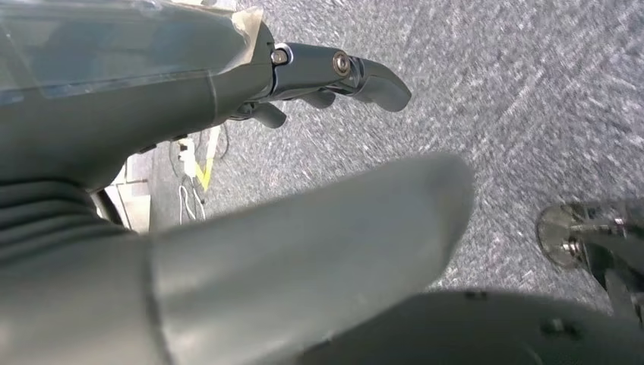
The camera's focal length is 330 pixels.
Question: I'd like the distance from the camera to the surface at (511, 136). I need it in millimeters. Number only.
Answer: 446

Question: Determine whether the surface at (576, 50) is positioned at a distance of less than 950 mm from the camera. (yes/no)
Answer: yes

Question: 300 mm — is the surface at (323, 150) closer than that to the camera? (yes/no)
Answer: no

Question: Distance from camera: which is greater, the surface at (258, 191) or the surface at (619, 159)?
Answer: surface at (258, 191)

Question: Could you estimate how far the surface at (564, 61) is from the camera (millimeters)? Number only.
Answer: 391

Question: Estimate how far from the lens the surface at (619, 58) is. I need it in millimeters. Number only.
Answer: 357

Question: Based on this photo, what's the distance between the surface at (576, 50) and the surface at (511, 136) (millimeters)? Number only.
Answer: 119

